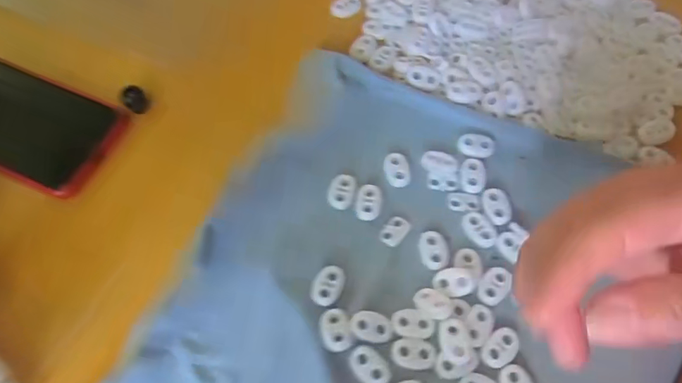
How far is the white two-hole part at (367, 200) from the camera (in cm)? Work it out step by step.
Edges: (368, 184), (368, 221)
Physical span ≈ 2.2 cm
Apparent span = 221 − 184 = 37 px
Focal length ≈ 490 px
Distance = focal length × physical span ÷ apparent span = 490 × 2.2 ÷ 37 = 29.1 cm
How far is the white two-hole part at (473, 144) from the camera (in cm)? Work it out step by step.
Edges: (456, 143), (494, 148)
Physical span ≈ 2.4 cm
Apparent span = √((494 − 456)² + (148 − 143)²) = 38 px
Distance = focal length × physical span ÷ apparent span = 490 × 2.4 ÷ 38 = 30.9 cm
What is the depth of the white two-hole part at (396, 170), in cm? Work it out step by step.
Edges: (396, 152), (396, 187)
Physical span ≈ 2.1 cm
Apparent span = 187 − 152 = 35 px
Distance = focal length × physical span ÷ apparent span = 490 × 2.1 ÷ 35 = 29.4 cm
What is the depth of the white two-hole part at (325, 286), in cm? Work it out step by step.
Edges: (327, 266), (327, 306)
Physical span ≈ 2.2 cm
Apparent span = 306 − 266 = 40 px
Distance = focal length × physical span ÷ apparent span = 490 × 2.2 ÷ 40 = 26.9 cm
